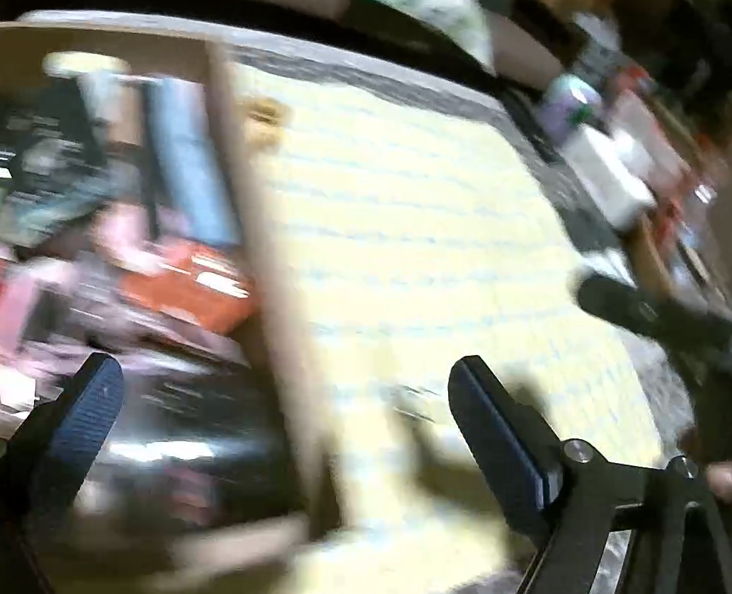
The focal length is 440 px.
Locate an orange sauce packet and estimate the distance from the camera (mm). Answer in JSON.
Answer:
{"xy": [190, 286], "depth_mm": 202}

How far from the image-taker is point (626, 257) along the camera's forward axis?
62.9 centimetres

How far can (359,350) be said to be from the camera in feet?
1.021

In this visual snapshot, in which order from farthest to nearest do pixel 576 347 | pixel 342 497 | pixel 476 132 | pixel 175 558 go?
pixel 476 132
pixel 576 347
pixel 342 497
pixel 175 558

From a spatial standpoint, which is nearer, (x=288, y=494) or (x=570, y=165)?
(x=288, y=494)

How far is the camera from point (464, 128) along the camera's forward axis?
600 millimetres

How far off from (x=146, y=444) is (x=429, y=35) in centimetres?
119.3

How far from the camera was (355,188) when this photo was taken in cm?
41.0

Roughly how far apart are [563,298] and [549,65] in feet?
4.221

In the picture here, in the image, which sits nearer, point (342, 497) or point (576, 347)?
point (342, 497)

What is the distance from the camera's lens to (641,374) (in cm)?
48.7

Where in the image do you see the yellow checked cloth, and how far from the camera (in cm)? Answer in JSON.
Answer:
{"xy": [430, 243], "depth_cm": 41.8}

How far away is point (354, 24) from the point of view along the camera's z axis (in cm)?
94.6

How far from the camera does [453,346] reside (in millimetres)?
360

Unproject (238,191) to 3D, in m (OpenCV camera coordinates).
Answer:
(-0.072, -0.060, 0.237)

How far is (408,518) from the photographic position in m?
0.259

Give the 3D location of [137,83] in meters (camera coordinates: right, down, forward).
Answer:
(-0.170, -0.161, 0.271)

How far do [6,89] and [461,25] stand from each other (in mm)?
1084

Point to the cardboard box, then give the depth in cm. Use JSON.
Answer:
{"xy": [275, 278], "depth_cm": 20.0}

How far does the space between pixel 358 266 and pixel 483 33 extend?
102.7cm
